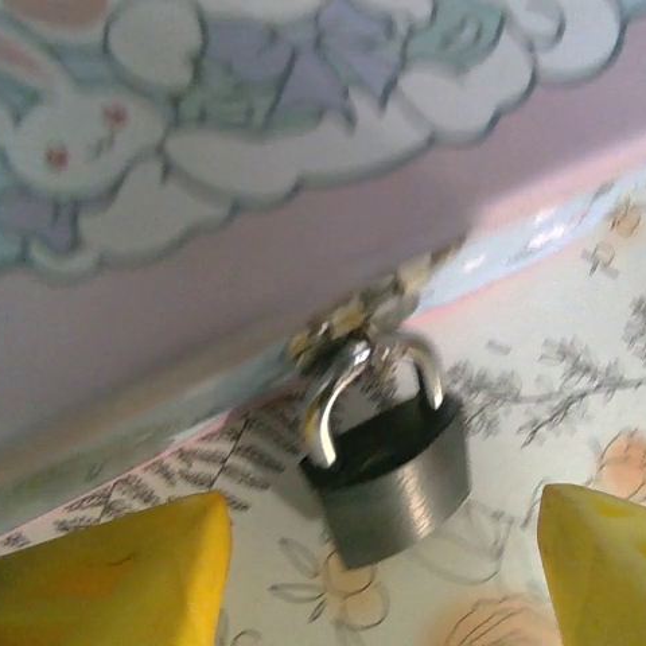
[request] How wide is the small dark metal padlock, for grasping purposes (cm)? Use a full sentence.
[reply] For the small dark metal padlock, the width is 3.1 centimetres.
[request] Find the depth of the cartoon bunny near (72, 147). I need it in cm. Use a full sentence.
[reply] The camera's distance to the cartoon bunny near (72, 147) comes out to 4.8 centimetres.
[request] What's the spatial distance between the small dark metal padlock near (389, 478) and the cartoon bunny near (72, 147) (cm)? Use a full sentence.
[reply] The direct distance between the small dark metal padlock near (389, 478) and the cartoon bunny near (72, 147) works out to 6.8 centimetres.
